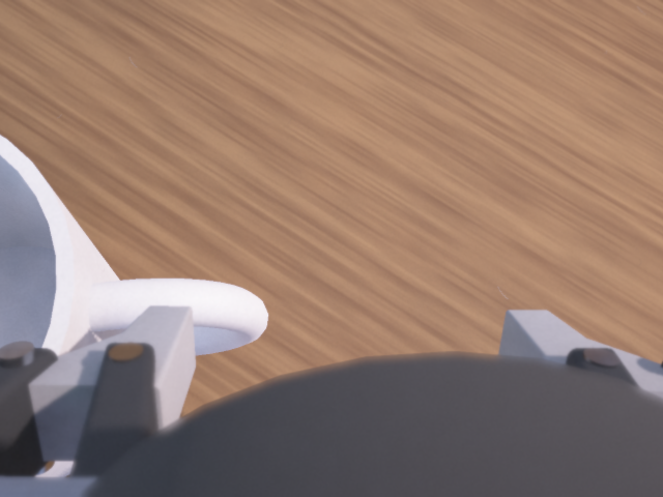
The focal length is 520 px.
what depth is the point at (351, 211) at
Measure in inches.

7.7

what depth is the point at (441, 322) at
Measure in inches.

7.3

what depth is the point at (543, 168) at
Measure in inches.

8.5

what depth is the point at (333, 244) at
Measure in inches.

7.4

what depth is the point at (152, 158) at
Measure in inches.

7.4

what depth is the point at (242, 328) at
Measure in inches.

4.6

What's the depth to the point at (254, 195)? Measure in inches.

7.5

Distance between the point at (152, 158) and the point at (441, 322) please
Measure in inches.

4.7

